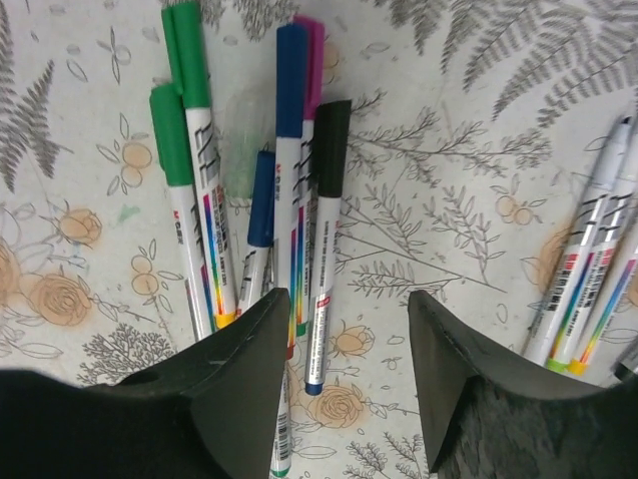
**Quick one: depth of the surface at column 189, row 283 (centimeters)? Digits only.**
20.3

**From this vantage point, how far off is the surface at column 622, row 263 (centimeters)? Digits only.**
19.2

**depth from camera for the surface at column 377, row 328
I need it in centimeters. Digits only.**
21.5

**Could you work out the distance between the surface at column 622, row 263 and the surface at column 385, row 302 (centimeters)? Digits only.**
11.3

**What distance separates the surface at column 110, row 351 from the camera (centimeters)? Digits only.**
22.4

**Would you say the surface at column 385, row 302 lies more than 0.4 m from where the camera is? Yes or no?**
no

